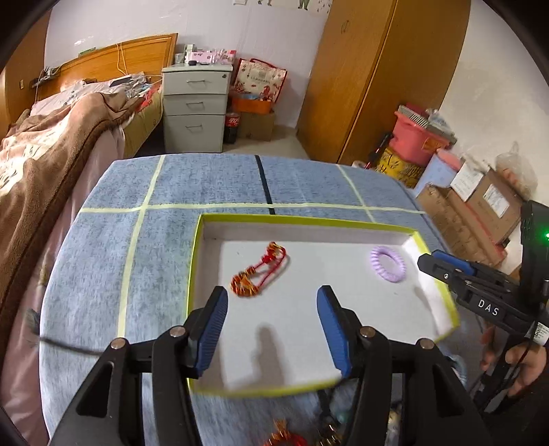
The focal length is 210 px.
The spot at x=226, y=362 or the spot at x=409, y=237, farther from camera?
Looks like the spot at x=409, y=237.
camera to the spot at x=227, y=115 distance pls
It's about 121.8 cm away.
The spot at x=363, y=101 or the spot at x=344, y=169, which one's closer?
The spot at x=344, y=169 is nearer.
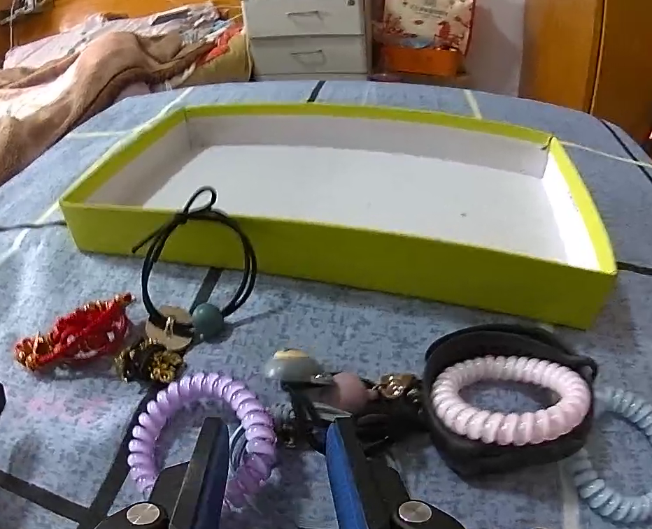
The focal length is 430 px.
The spot at x=471, y=65 or the spot at x=334, y=227, farther from camera?
Looks like the spot at x=471, y=65.
camera to the spot at x=586, y=463 distance pls
It's about 11.6 cm away.
The spot at x=493, y=160 or the spot at x=71, y=207, which one's closer?
The spot at x=71, y=207 is nearer.
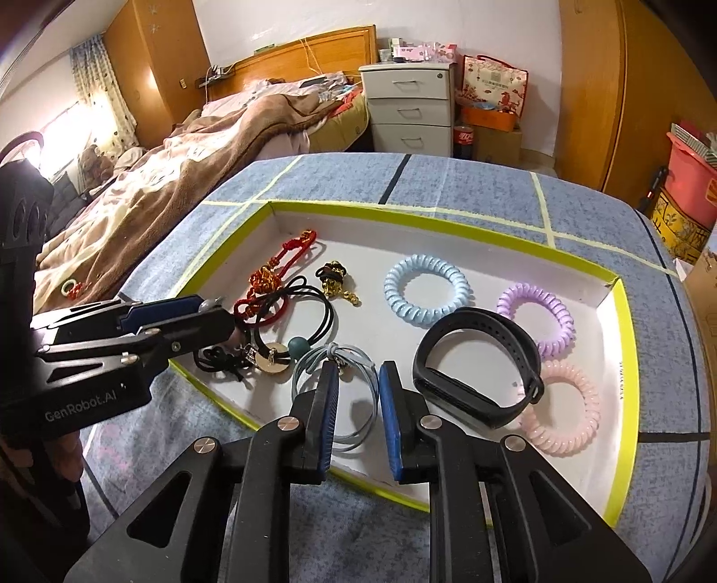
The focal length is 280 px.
The spot at x=561, y=149 or the spot at x=166, y=217, farther from camera?
Looks like the spot at x=561, y=149.
camera to the spot at x=500, y=332 distance pls
It's about 12.5 cm away.
The spot at x=265, y=235 or the spot at x=394, y=67, which one's closer?
The spot at x=265, y=235 is nearer.
